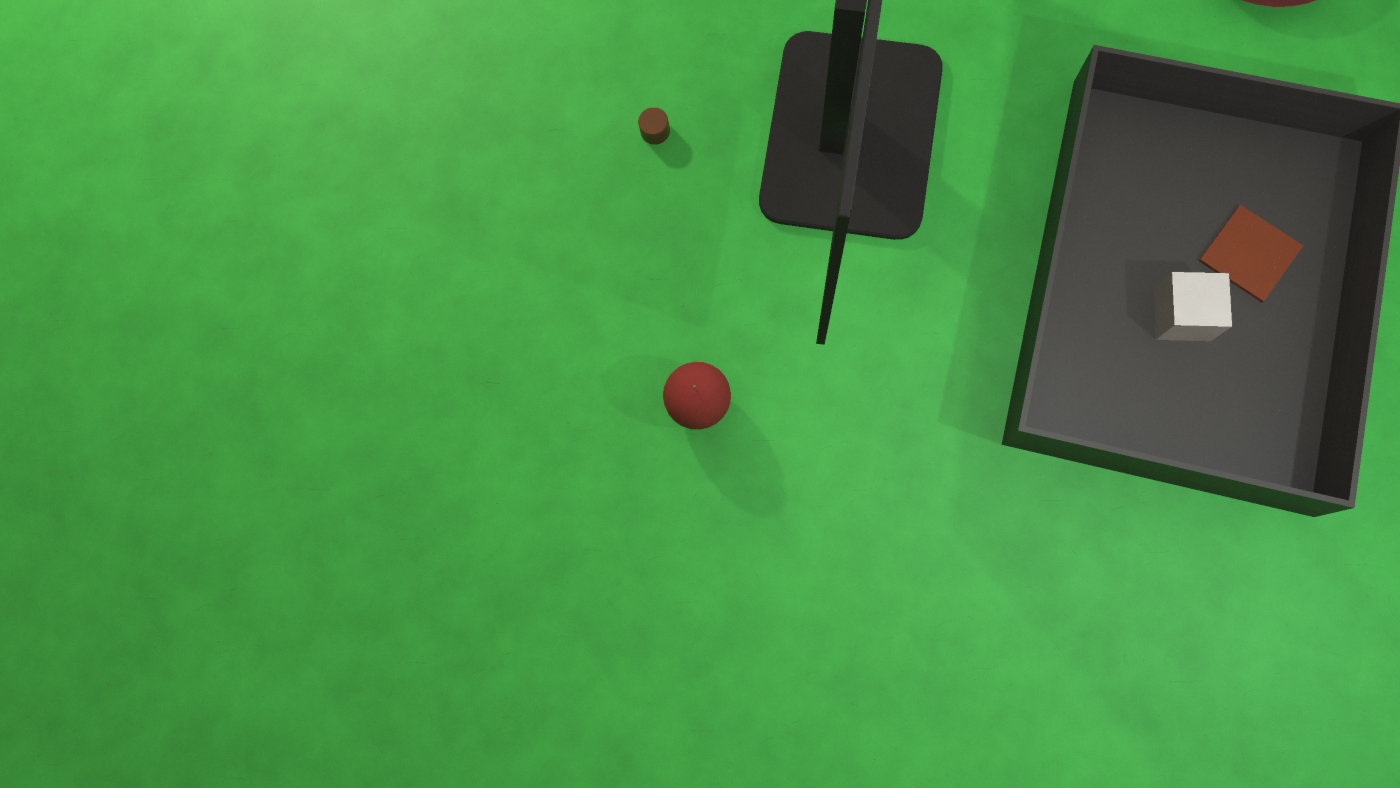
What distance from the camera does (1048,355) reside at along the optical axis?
1.114 meters

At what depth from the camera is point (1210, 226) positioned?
1134 mm

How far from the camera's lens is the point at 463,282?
117.0 centimetres

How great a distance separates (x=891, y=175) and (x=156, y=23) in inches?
33.03

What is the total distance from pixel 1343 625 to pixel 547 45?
991mm

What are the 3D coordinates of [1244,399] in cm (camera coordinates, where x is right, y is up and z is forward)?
(53.3, -0.5, 109.4)

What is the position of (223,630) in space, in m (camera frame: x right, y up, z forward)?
(-0.471, -0.234, 1.105)

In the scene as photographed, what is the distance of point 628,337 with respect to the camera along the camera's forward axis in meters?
1.147

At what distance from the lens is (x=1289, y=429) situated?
108.5 centimetres

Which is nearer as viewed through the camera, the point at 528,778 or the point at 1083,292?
the point at 528,778

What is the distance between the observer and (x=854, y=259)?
1151 mm

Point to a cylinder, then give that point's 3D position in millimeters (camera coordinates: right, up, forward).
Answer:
(654, 125), at (-48, 281, 1170)

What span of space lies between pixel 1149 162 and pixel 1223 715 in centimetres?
55.0

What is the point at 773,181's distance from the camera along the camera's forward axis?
1.164m

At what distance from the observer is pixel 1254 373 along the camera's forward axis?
109.9 cm

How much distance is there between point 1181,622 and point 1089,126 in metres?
0.509

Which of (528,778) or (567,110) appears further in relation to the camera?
(567,110)

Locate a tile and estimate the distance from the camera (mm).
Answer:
(1251, 253), 1120 mm

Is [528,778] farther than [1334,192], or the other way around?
[1334,192]
